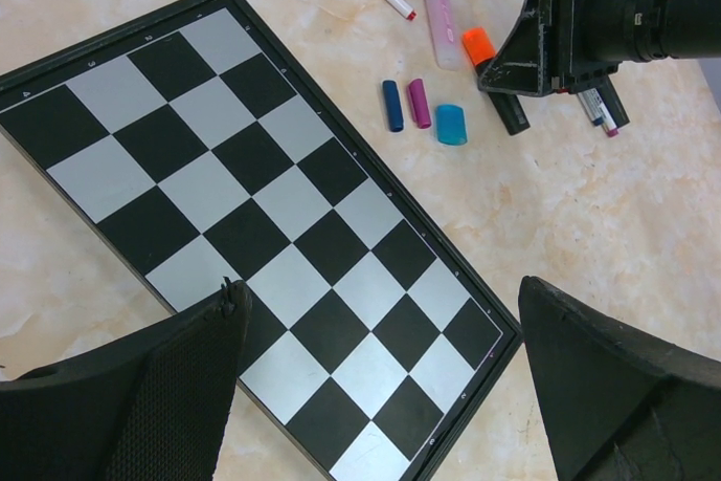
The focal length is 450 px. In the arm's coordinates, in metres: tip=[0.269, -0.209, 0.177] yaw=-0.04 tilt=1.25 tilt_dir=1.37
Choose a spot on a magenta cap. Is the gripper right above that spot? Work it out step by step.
Magenta cap: at (414, 88)
Spot straight below the gripper: (293, 331)
Offset right in the picture: about 0.093 m
Offset up in the picture: about 0.207 m
Picture right, in the arm's axes = (cos(yaw), sin(yaw)) = (cos(-0.04), sin(-0.04)) = (0.999, -0.040)
Picture up, in the arm's axes = (-sin(yaw), cos(yaw)) = (0.040, 0.999)
Move = offset right * picture right + offset up * picture up = 0.093 * (0.999, -0.040) + 0.207 * (0.040, 0.999) = (0.101, 0.203) m
Target = tip + move = (0.269, -0.209) + (0.101, 0.203) = (0.370, -0.006) m
Length of the move = sqrt(0.101^2 + 0.203^2) = 0.227 m
Lined up (within 0.02 m)? 0.227 >= 0.02, so no
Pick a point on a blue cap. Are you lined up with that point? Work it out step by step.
Blue cap: at (449, 113)
Spot straight below the gripper: (293, 331)
Offset right in the picture: about 0.124 m
Offset up in the picture: about 0.190 m
Picture right, in the arm's axes = (cos(yaw), sin(yaw)) = (cos(-0.04), sin(-0.04)) = (0.999, -0.040)
Picture up, in the arm's axes = (-sin(yaw), cos(yaw)) = (0.040, 0.999)
Move = offset right * picture right + offset up * picture up = 0.124 * (0.999, -0.040) + 0.190 * (0.040, 0.999) = (0.131, 0.185) m
Target = tip + move = (0.269, -0.209) + (0.131, 0.185) = (0.400, -0.024) m
Length of the move = sqrt(0.131^2 + 0.185^2) = 0.227 m
Lined up (within 0.02 m)? 0.227 >= 0.02, so no
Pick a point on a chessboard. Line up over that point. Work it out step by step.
Chessboard: at (175, 122)
Spot straight below the gripper: (293, 331)
Offset right in the picture: about -0.078 m
Offset up in the picture: about 0.112 m
Picture right, in the arm's axes = (cos(yaw), sin(yaw)) = (cos(-0.04), sin(-0.04)) = (0.999, -0.040)
Picture up, in the arm's axes = (-sin(yaw), cos(yaw)) = (0.040, 0.999)
Move = offset right * picture right + offset up * picture up = -0.078 * (0.999, -0.040) + 0.112 * (0.040, 0.999) = (-0.073, 0.115) m
Target = tip + move = (0.269, -0.209) + (-0.073, 0.115) = (0.196, -0.094) m
Length of the move = sqrt((-0.073)^2 + 0.115^2) = 0.136 m
Already lined up (within 0.02 m)? 0.136 >= 0.02, so no
